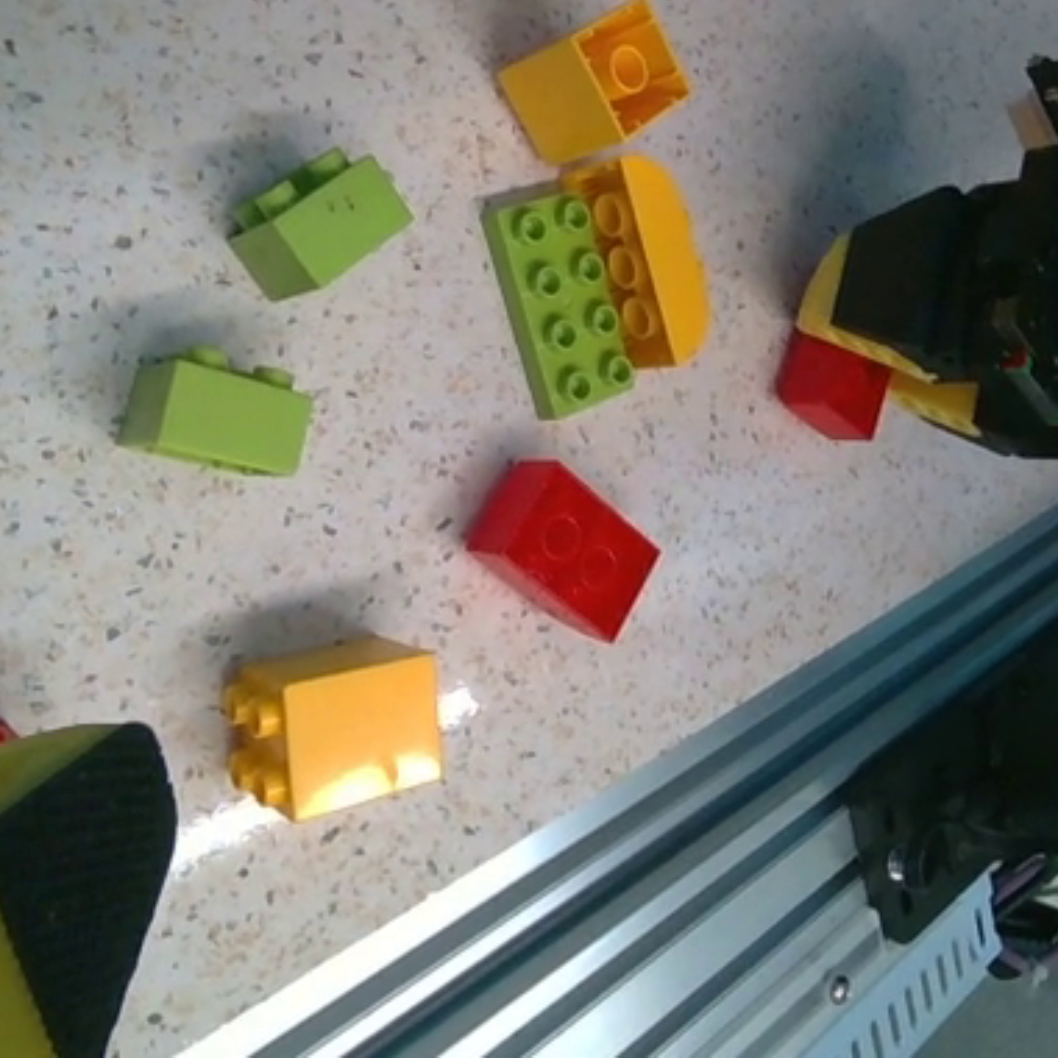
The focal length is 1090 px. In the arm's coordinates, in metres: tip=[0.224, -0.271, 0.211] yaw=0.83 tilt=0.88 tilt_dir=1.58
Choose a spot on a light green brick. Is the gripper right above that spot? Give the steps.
Light green brick: pixel (201, 410)
Spot straight below the gripper: (75, 593)
Offset right in the image ≈ 0.016 m
Offset up in the image ≈ 0.040 m
Image right, in the arm's axes = (cos(yaw), sin(yaw)) = (cos(0.83), sin(0.83)) = (0.675, 0.738)
Image up, in the arm's axes = (-sin(yaw), cos(yaw)) = (-0.738, 0.675)
Move = offset right · image right + offset up · image up = 0.016 · (0.675, 0.738) + 0.040 · (-0.738, 0.675) = (-0.019, 0.039) m
New position = tip + move = (0.224, -0.271) + (-0.019, 0.039) = (0.205, -0.232) m
Length of the move = √((-0.019)² + 0.039²) = 0.043 m
Lined up (within 0.02 m)? 0.043 ≥ 0.02, so no
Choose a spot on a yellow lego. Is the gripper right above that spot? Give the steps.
Yellow lego: pixel (338, 722)
Spot straight below the gripper: (75, 593)
Offset right in the image ≈ 0.050 m
Offset up in the image ≈ -0.031 m
Image right, in the arm's axes = (cos(yaw), sin(yaw)) = (cos(0.83), sin(0.83)) = (0.675, 0.738)
Image up, in the arm's axes = (-sin(yaw), cos(yaw)) = (-0.738, 0.675)
Move = offset right · image right + offset up · image up = 0.050 · (0.675, 0.738) + (-0.031) · (-0.738, 0.675) = (0.057, 0.016) m
New position = tip + move = (0.224, -0.271) + (0.057, 0.016) = (0.281, -0.255) m
Length of the move = √(0.057² + 0.016²) = 0.059 m
Lined up (within 0.02 m)? 0.059 ≥ 0.02, so no
